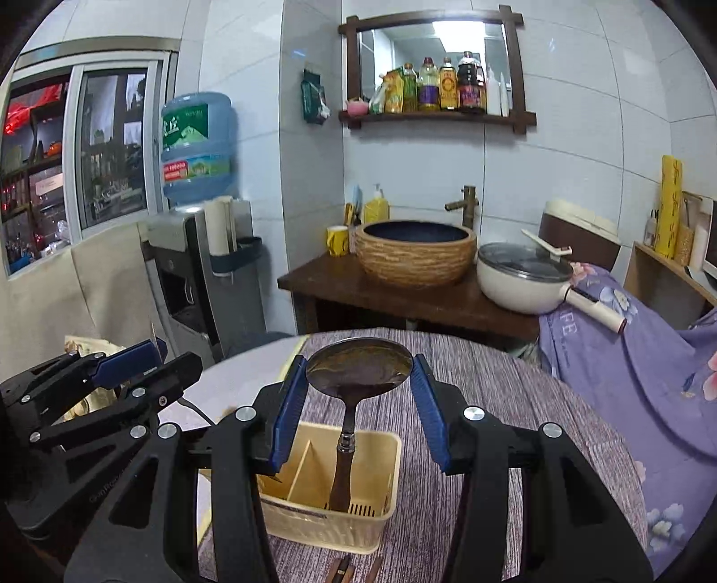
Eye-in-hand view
Prompt: Now find how far the spot at pixel <518, 198> is from the spot at pixel <554, 381>.
[1] 21.6 centimeters
[2] 39.7 centimeters
[3] 72.9 centimeters
Response: 3

Prompt: Find the distance between the spot at pixel <250, 237> and the camera.
[1] 63.2 centimeters
[2] 92.4 centimeters
[3] 43.2 centimeters
[4] 29.5 centimeters
Response: 2

Prompt: At what distance from the camera does the spot at pixel <554, 381> appear?
[1] 82.0 centimeters
[2] 39.1 centimeters
Response: 2

Prompt: How much distance lies between the spot at pixel <373, 347> and the spot at pixel <250, 237>, point to point?
[1] 92.1 centimeters
[2] 176.5 centimeters
Response: 1

Prompt: Is the spot at pixel <330, 201> in excess of 50 centimeters from the lens?
[1] No
[2] Yes
Response: 2

